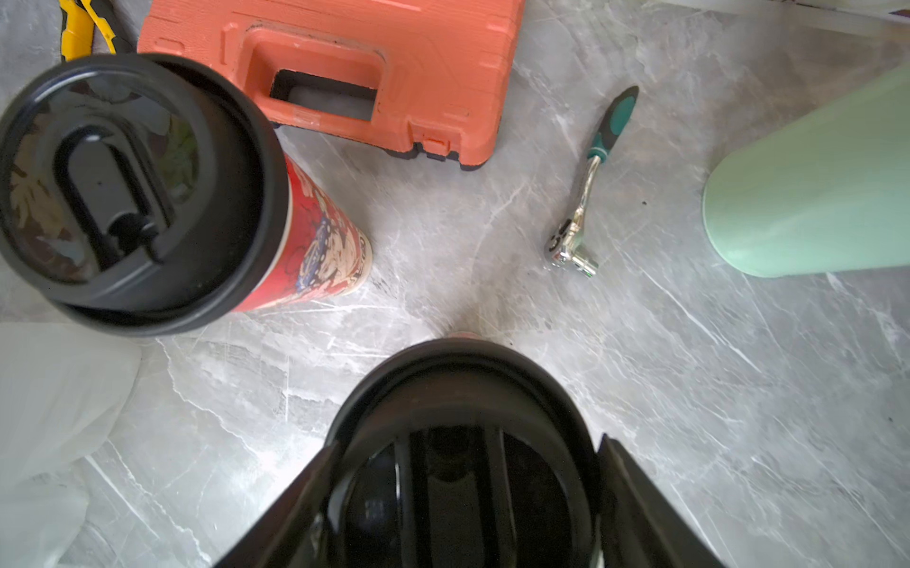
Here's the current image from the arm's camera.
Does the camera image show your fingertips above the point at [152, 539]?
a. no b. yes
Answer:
b.
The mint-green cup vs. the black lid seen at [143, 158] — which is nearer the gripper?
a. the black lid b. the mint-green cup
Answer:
a.
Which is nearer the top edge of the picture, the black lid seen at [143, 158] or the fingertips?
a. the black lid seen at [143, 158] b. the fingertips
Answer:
a.
